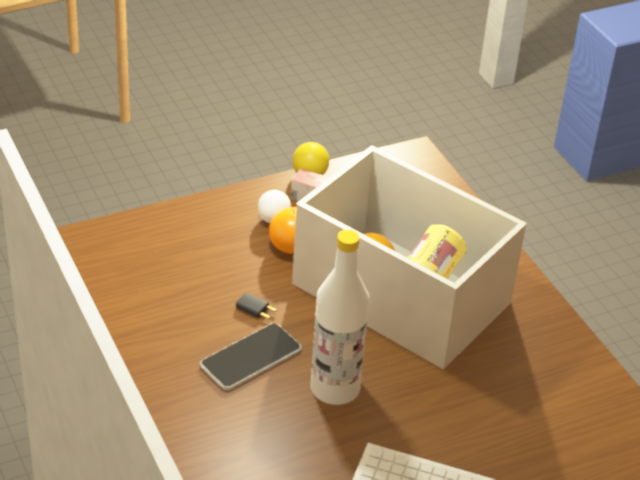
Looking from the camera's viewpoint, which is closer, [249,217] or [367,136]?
[249,217]

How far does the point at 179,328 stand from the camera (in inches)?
89.65

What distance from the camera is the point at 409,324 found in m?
2.237

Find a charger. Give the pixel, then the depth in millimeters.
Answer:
[253, 305], 2306 millimeters

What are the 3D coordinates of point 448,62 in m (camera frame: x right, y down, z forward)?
(0.383, -0.529, 4.304)

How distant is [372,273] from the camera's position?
2.231 meters

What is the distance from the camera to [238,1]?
14.763ft

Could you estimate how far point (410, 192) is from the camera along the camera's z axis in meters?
2.370

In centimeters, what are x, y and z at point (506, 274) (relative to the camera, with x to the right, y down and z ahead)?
(29.5, 5.5, 228.4)

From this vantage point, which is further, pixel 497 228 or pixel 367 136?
pixel 367 136

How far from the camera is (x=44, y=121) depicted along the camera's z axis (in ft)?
13.036

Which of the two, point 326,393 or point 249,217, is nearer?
point 326,393

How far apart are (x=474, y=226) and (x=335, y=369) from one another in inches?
14.37

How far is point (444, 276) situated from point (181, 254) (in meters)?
0.460

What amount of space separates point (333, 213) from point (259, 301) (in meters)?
0.191

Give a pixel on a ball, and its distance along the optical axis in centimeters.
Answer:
(272, 204), 244.5 centimeters

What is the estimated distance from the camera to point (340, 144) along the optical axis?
3.967 meters

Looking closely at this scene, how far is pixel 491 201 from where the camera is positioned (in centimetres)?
381.3

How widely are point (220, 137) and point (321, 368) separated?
75.06 inches
